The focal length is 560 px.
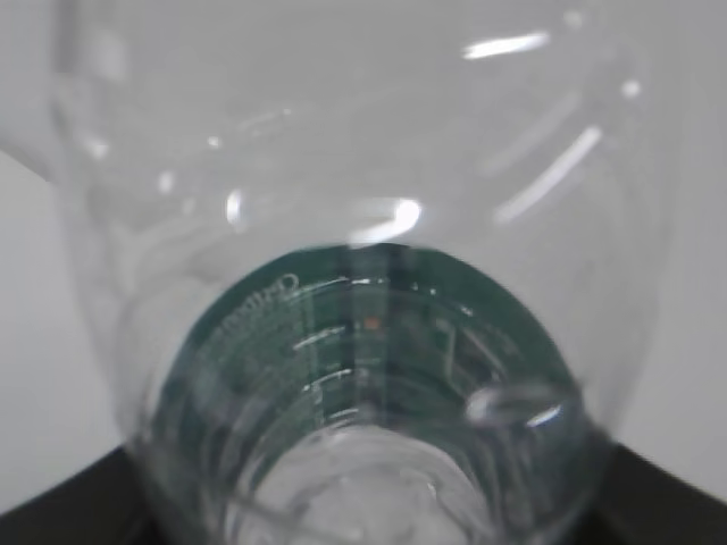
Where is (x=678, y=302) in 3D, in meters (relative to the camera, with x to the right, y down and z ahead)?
(0.208, 0.033, 0.374)

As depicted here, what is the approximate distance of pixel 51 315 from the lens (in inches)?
15.56

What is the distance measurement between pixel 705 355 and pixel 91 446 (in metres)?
0.386

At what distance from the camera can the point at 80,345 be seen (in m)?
0.380

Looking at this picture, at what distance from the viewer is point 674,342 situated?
0.379 metres

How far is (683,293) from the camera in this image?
37.2 cm

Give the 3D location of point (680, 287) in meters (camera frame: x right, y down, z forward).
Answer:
(0.209, 0.024, 0.373)

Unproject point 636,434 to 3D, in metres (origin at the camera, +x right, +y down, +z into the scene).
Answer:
(0.195, 0.131, 0.406)

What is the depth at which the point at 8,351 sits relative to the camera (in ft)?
1.157

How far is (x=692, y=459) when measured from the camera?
394 mm

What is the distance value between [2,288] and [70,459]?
0.529 ft

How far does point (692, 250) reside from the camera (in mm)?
371

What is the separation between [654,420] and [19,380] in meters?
0.418

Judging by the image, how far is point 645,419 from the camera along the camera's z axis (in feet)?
1.313

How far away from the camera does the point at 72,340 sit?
0.381m
